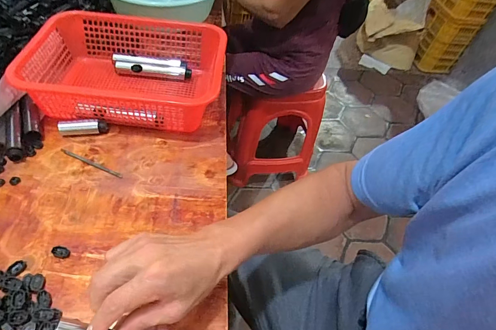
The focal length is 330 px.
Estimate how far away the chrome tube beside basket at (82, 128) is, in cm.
56.3
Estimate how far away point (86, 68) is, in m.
0.559
